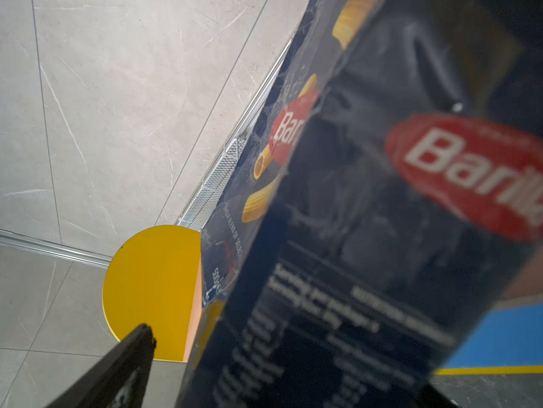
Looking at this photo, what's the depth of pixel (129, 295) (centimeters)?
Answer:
32.0cm
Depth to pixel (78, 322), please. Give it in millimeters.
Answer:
718mm
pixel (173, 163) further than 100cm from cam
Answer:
no
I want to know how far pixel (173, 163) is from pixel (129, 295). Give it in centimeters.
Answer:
26.7cm
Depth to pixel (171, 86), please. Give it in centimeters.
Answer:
35.9cm
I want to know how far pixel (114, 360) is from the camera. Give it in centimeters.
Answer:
6.7cm
